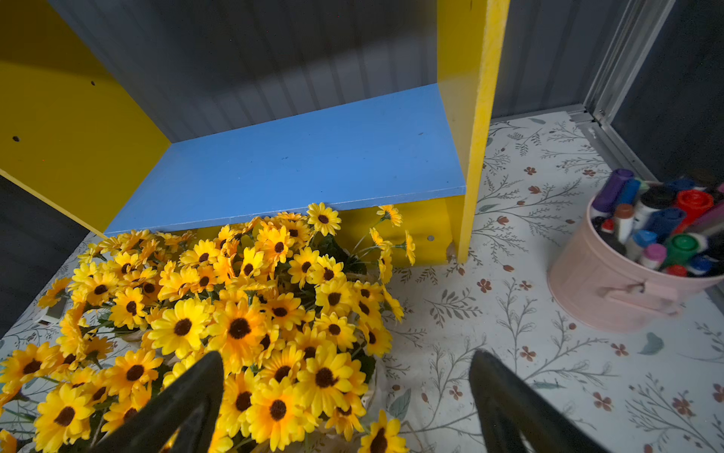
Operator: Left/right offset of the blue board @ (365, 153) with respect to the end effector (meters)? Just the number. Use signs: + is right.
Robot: 0.016
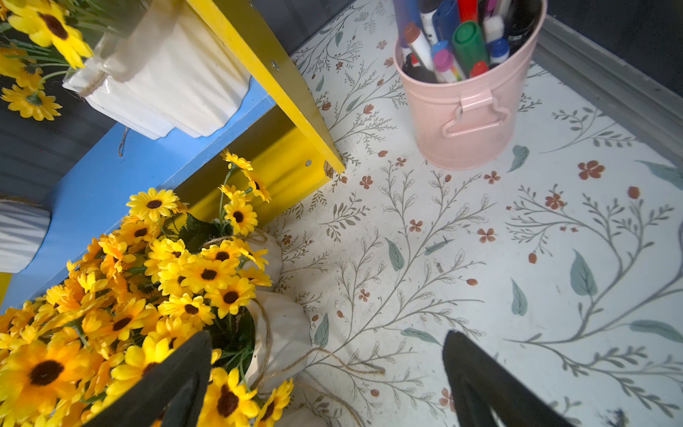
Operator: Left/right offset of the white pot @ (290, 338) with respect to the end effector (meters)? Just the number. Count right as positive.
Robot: -0.041
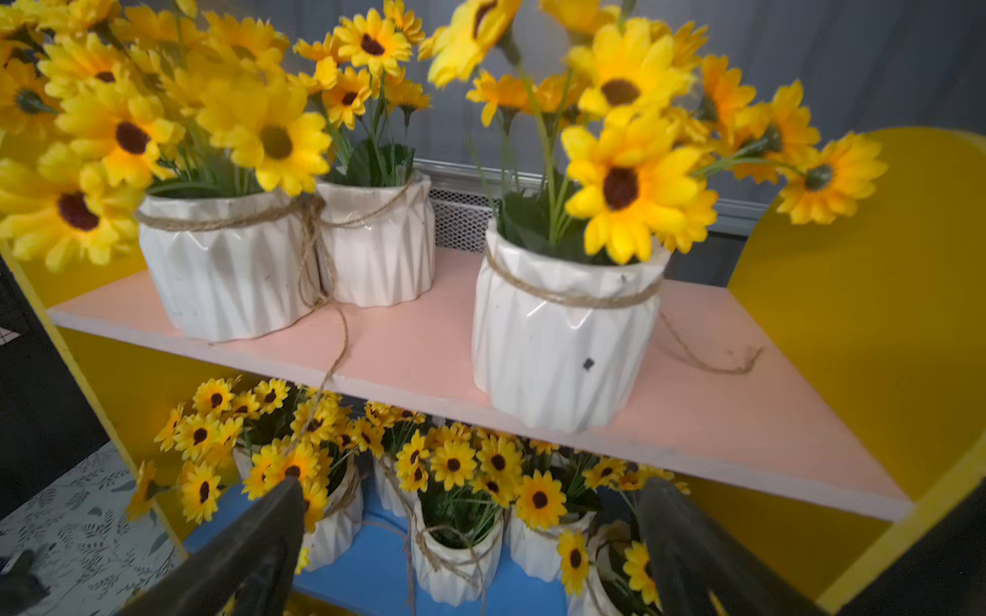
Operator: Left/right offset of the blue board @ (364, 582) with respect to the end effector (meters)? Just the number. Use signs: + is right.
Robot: -0.113
